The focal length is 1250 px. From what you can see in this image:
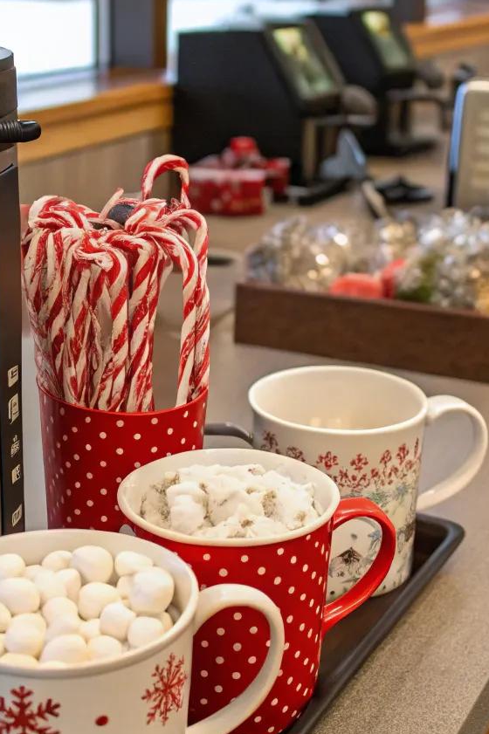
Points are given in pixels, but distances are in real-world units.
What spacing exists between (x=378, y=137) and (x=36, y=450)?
1.69 metres

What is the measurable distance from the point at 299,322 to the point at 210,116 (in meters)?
1.05

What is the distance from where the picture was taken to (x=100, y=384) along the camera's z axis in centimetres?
65

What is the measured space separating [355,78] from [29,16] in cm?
68

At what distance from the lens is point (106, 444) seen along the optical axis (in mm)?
648

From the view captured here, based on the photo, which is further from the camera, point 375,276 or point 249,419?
point 375,276

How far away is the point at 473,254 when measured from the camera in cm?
121

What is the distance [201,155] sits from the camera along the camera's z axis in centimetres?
222

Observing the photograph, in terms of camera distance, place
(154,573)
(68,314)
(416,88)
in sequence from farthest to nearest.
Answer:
(416,88), (68,314), (154,573)

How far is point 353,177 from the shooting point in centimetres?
212

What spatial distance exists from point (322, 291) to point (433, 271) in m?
0.11

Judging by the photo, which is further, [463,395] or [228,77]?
[228,77]

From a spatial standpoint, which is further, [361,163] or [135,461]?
[361,163]

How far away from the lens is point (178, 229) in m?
0.69

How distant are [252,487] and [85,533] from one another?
0.10 meters

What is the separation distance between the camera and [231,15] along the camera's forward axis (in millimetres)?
2698

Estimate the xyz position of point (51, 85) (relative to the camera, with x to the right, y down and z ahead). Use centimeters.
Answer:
(-33, -49, 214)

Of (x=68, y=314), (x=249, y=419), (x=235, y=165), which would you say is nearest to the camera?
(x=68, y=314)

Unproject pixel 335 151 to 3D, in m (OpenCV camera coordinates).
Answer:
(0.16, -0.39, 2.23)

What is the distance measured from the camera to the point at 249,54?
209cm

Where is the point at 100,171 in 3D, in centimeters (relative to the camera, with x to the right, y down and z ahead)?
(-24, -32, 204)

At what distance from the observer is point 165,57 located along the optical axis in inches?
91.8

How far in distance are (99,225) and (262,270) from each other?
61 centimetres
